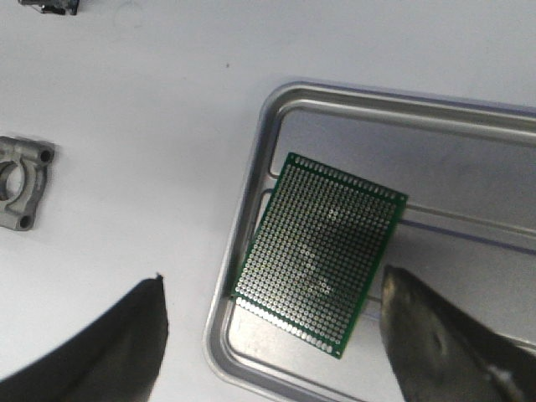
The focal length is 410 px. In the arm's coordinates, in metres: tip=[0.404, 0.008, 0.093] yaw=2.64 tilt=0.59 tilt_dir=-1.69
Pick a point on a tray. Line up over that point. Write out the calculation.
Tray: pixel (462, 158)
Where the gripper would land: (317, 288)
Offset right in the picture ≈ 0.068 m
Offset up in the picture ≈ 0.057 m
Picture right, in the arm's axes = (cos(yaw), sin(yaw)) = (cos(2.64), sin(2.64)) = (-0.877, 0.481)
Picture up, in the arm's axes = (-sin(yaw), cos(yaw)) = (-0.481, -0.877)
Move = offset right × picture right + offset up × picture up = 0.068 × (-0.877, 0.481) + 0.057 × (-0.481, -0.877) = (-0.087, -0.017) m
Goal = tip + move = (0.404, 0.008) + (-0.087, -0.017) = (0.317, -0.009) m
Distance to move = √((-0.087)² + (-0.017)²) = 0.089 m
Lined up to begin with (within 0.02 m)? 0.089 ≥ 0.02, so no
